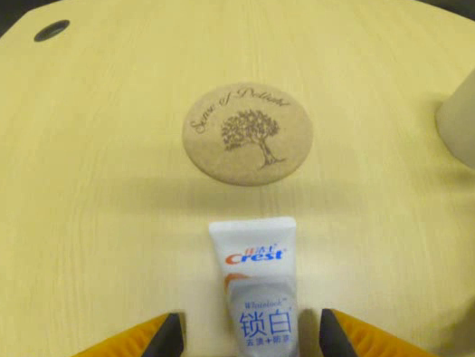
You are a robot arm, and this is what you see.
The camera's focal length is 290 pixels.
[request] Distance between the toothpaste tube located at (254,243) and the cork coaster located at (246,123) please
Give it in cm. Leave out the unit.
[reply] 10.3
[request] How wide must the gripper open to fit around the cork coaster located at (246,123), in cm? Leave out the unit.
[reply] 9.9
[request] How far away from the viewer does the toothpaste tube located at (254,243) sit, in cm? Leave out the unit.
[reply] 16.5
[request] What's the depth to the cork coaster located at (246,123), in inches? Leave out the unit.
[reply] 8.3
